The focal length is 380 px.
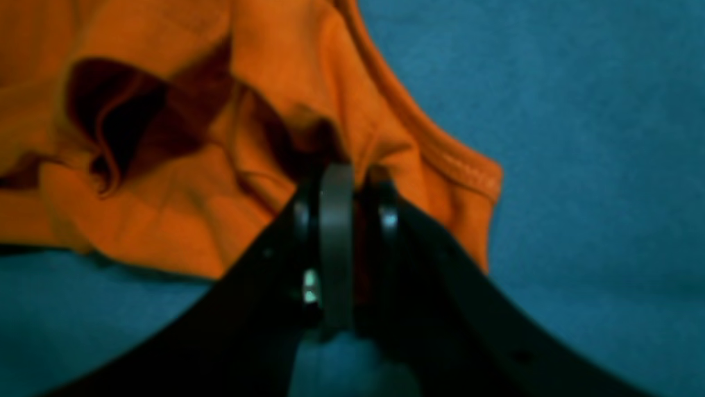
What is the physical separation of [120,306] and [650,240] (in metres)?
0.20

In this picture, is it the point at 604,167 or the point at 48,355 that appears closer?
the point at 604,167

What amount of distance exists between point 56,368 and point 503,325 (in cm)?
22.1

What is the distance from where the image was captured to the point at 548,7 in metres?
0.12

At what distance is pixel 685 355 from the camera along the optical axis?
0.313 ft

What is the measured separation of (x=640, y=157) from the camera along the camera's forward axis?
10.5 centimetres

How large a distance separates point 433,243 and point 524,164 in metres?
0.05

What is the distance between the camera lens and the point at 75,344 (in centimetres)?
18.2

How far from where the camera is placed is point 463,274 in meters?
0.07

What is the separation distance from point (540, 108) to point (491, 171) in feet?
0.08

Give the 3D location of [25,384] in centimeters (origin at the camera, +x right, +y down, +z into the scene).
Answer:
(-17.1, 9.8, 19.5)

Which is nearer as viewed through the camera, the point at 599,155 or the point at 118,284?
the point at 599,155

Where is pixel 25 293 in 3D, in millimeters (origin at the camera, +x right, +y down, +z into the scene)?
(-173, 50, 199)

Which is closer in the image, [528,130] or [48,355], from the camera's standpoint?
[528,130]

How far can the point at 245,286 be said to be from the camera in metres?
0.07

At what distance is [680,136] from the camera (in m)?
0.10

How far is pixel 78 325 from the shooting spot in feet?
0.60

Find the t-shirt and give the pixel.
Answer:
(202, 135)
